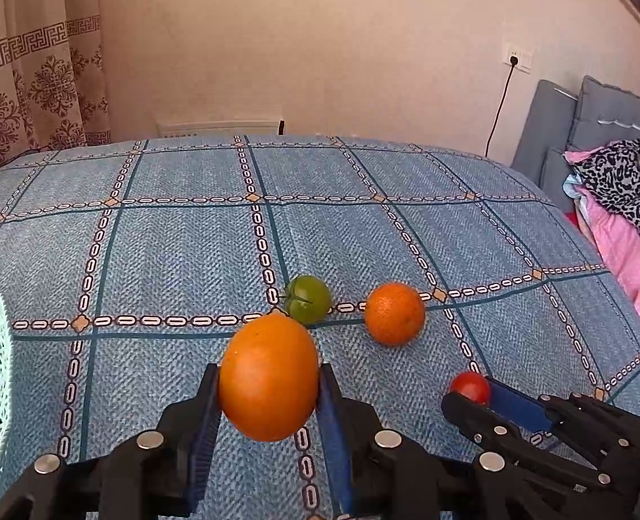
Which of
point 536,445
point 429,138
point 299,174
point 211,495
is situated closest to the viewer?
point 211,495

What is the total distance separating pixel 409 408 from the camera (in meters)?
0.188

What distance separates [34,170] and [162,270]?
26.6 cm

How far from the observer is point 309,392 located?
0.107 m

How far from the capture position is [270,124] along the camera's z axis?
111.8 cm

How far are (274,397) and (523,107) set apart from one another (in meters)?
1.681

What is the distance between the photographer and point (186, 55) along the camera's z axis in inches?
34.90

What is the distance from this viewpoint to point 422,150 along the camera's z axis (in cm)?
47.6

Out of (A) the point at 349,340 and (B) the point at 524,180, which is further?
(B) the point at 524,180

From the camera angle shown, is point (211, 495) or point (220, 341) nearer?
point (211, 495)

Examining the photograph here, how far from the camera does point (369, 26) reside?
37.88 inches

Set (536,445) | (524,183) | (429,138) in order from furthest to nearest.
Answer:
(429,138), (524,183), (536,445)

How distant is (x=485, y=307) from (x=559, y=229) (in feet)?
0.756

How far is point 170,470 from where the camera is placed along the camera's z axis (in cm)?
6.2

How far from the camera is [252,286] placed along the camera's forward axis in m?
0.231

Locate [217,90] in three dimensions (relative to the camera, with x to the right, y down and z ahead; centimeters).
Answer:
(-31.0, -55.2, 99.5)

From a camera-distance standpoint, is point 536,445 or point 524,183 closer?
point 536,445

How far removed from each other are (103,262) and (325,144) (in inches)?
12.17

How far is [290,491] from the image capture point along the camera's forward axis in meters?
0.141

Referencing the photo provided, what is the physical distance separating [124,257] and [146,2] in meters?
0.984

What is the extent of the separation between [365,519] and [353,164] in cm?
35.2

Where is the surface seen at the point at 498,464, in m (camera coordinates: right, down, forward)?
(0.045, 0.046, 0.064)

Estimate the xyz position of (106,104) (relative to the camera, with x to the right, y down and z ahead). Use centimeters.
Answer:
(-64.0, -50.5, 86.1)
